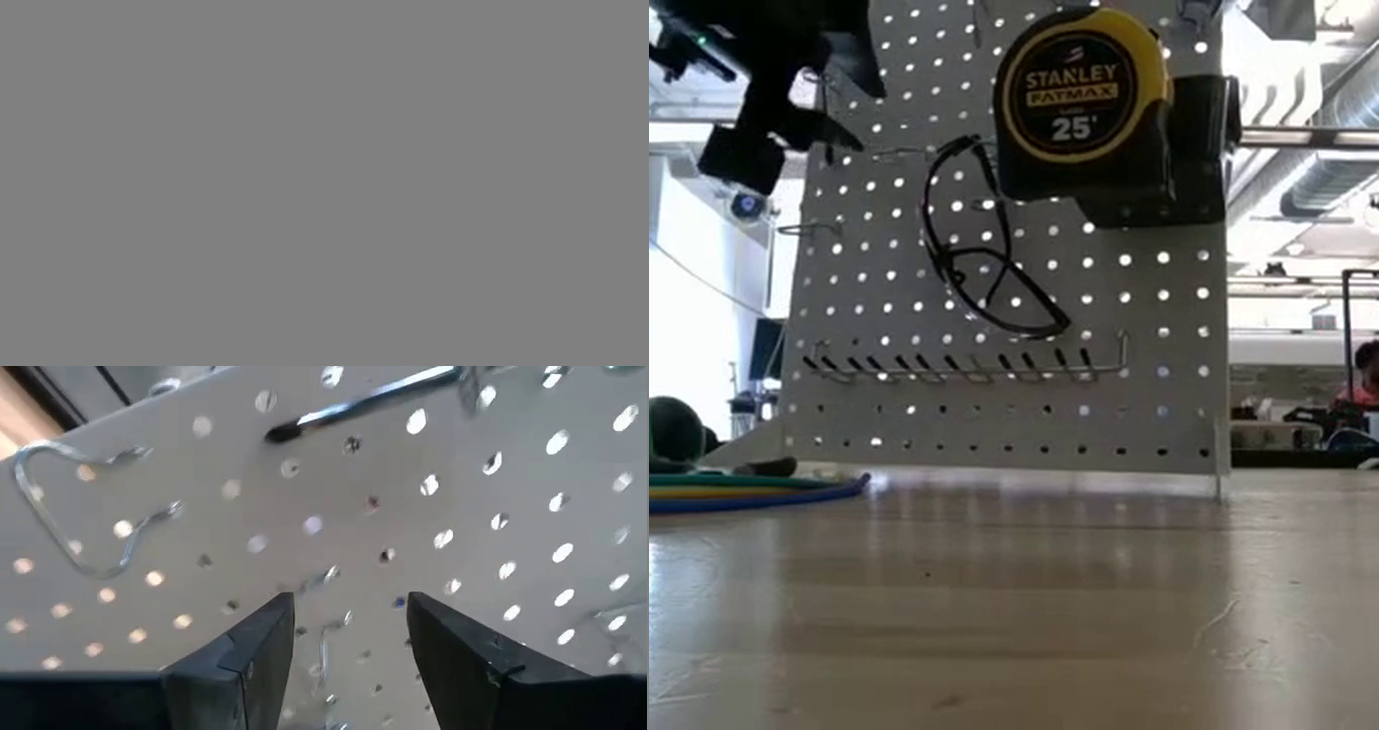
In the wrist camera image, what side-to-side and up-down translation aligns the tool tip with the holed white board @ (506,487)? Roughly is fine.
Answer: 7 cm to the right and 3 cm up in the end effector's frame.
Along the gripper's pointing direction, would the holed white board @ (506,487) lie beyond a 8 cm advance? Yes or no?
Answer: No.
